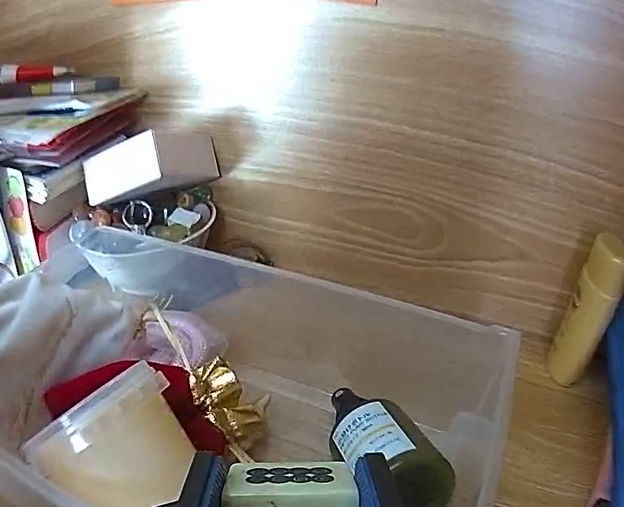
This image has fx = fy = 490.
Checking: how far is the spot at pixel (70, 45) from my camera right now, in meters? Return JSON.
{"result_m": 0.365}
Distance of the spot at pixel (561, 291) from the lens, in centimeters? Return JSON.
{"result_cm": 31.6}
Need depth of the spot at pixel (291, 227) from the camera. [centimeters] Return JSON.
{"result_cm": 37.3}
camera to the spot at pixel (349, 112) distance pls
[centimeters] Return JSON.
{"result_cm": 32.2}
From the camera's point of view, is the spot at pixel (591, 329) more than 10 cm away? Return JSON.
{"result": true}
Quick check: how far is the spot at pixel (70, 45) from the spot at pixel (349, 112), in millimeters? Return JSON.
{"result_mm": 252}
